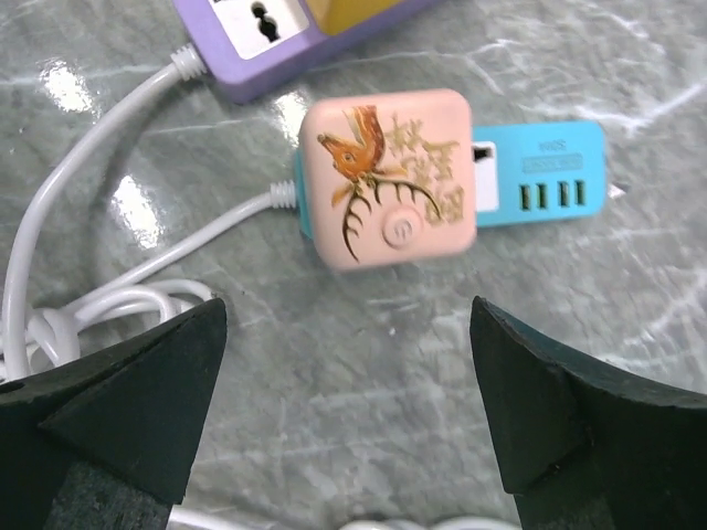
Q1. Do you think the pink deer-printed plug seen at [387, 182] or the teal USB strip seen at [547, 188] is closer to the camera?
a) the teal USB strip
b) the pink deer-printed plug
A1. b

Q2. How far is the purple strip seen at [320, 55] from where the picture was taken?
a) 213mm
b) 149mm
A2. a

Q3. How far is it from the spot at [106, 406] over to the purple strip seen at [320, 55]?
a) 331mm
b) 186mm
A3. b

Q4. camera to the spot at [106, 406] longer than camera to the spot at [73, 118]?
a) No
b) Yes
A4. a

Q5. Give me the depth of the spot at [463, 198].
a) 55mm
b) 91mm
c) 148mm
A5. c

